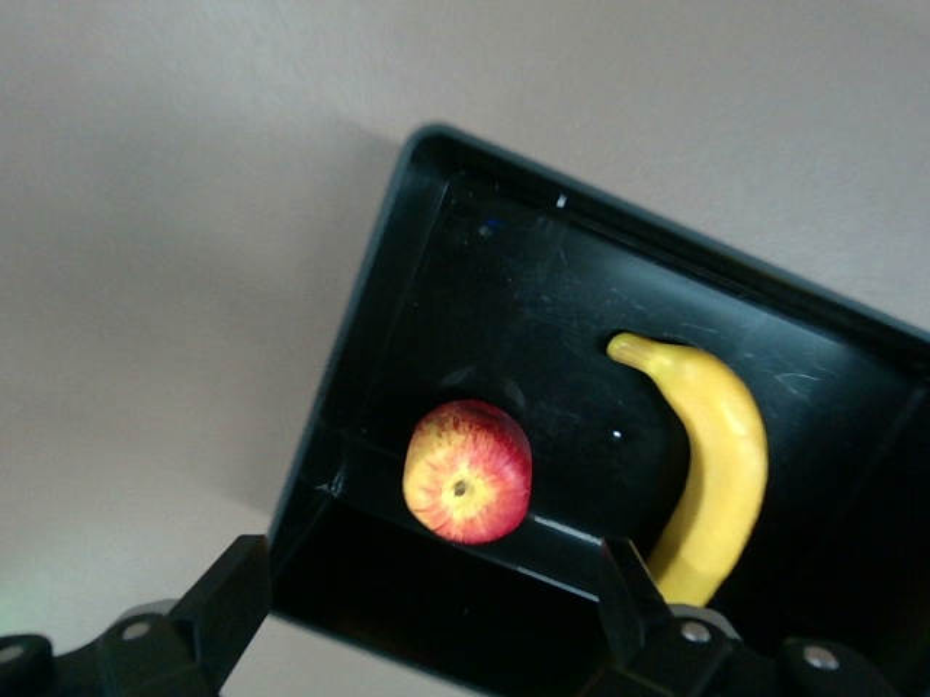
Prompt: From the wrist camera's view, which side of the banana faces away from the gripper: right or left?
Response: Right

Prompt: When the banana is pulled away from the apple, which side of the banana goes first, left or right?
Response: Right

